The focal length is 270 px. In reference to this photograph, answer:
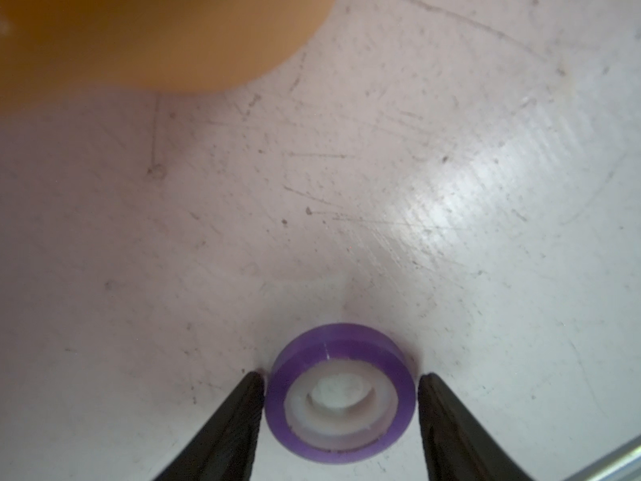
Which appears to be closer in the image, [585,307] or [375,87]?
[375,87]

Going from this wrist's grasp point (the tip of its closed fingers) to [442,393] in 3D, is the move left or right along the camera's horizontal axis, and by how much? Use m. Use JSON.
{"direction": "right", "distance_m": 0.030}

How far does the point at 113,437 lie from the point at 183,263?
0.250 ft

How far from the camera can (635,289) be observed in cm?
8.8

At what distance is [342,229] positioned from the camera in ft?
0.268

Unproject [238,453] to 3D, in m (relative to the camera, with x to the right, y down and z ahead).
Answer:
(-0.023, 0.057, 0.079)

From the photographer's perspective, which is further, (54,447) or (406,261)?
(54,447)

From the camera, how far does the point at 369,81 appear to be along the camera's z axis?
69mm

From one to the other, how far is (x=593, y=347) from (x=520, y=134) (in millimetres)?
84

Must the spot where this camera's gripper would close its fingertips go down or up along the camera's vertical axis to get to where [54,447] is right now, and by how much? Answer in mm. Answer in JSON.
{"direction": "down", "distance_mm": 23}

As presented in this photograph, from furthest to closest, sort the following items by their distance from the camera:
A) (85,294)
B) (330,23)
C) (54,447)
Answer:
(54,447) > (85,294) > (330,23)

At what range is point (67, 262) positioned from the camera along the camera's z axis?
8.6 centimetres

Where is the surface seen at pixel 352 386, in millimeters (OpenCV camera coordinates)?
(12, 51, 100)

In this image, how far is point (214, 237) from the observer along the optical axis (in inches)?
3.26

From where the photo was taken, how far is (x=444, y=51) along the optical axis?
6.7 cm

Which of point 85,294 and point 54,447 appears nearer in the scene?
point 85,294

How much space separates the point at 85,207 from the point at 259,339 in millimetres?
62

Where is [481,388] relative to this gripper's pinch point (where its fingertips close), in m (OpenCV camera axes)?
(0.056, 0.005, 0.005)

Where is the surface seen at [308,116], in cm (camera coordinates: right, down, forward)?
(-0.3, -3.1, 7.2)

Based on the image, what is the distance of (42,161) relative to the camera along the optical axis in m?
0.076

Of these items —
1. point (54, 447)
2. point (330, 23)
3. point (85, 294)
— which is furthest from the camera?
point (54, 447)

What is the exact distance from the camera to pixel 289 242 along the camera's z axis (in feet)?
0.273

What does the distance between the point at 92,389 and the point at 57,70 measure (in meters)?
0.094

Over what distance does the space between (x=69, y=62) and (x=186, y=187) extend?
0.036 m

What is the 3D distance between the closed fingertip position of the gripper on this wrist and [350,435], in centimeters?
2.0

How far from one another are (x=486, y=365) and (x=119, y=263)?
0.423 ft

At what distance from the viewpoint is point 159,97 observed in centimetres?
7.1
